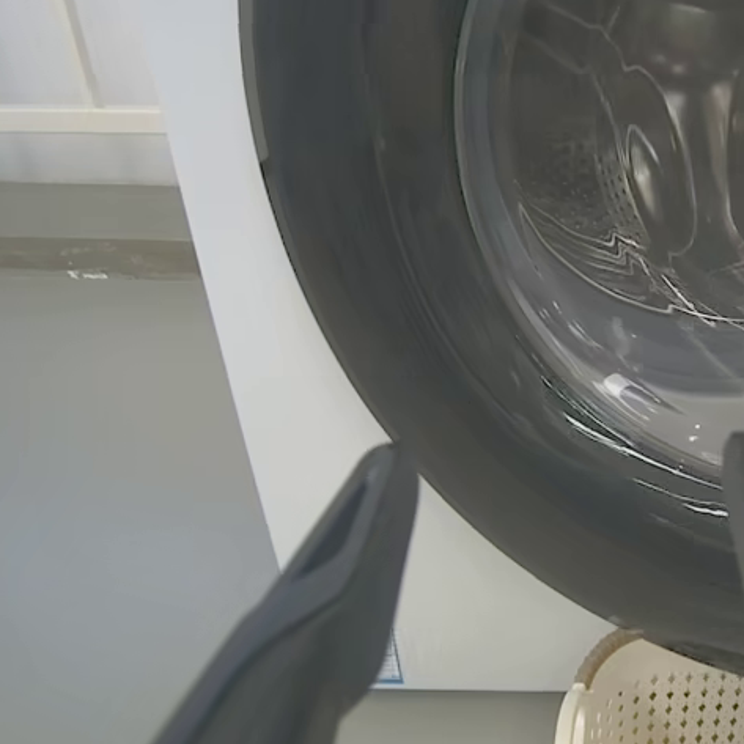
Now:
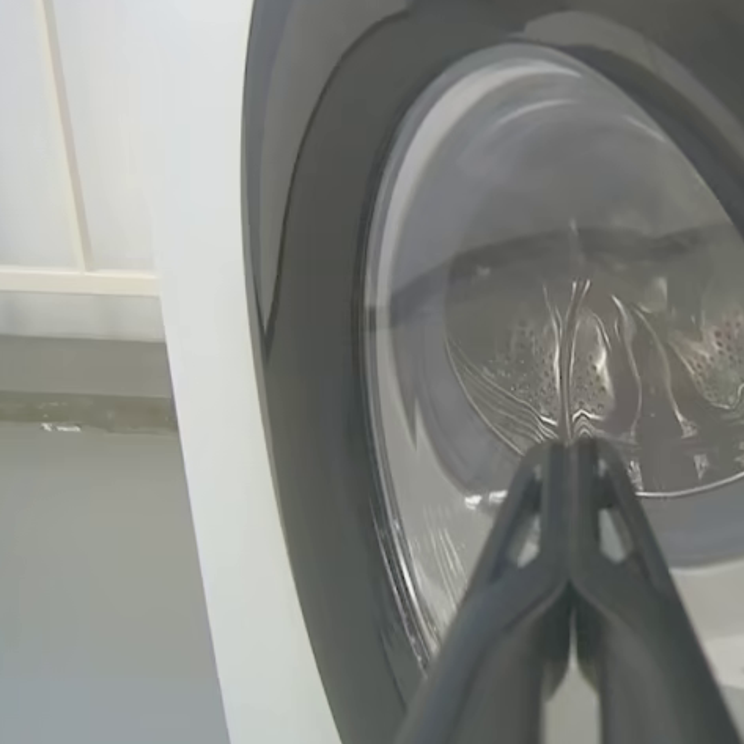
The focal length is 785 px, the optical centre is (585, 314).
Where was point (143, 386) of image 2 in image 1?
[165, 229]
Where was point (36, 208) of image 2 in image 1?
[34, 42]
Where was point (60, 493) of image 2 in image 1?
[93, 338]
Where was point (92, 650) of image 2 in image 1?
[137, 489]
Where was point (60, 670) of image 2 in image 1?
[107, 509]
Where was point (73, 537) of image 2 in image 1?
[109, 381]
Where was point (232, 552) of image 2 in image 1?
[261, 387]
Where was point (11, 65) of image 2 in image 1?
out of view
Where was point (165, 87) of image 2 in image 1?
out of view
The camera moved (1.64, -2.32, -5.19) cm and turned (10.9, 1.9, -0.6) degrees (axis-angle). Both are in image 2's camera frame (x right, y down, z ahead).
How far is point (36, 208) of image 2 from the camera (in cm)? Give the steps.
Match in image 1: (34, 42)
Lens distortion: too large to triangulate
Estimated depth ≈ 115.1 cm
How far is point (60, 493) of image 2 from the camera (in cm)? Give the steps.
Match in image 1: (93, 338)
Lens distortion: too large to triangulate
Estimated depth ≈ 104.7 cm
